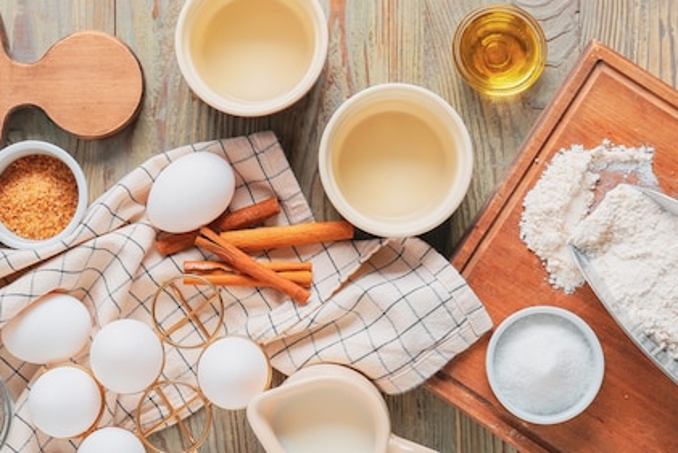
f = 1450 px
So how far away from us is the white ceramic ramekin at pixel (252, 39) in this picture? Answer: Approx. 91.4 cm.
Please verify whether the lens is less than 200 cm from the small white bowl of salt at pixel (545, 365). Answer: Yep.
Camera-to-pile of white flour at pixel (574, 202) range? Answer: Approx. 88.3 cm.
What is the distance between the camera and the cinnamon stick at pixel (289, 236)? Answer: Approx. 91.1 cm.
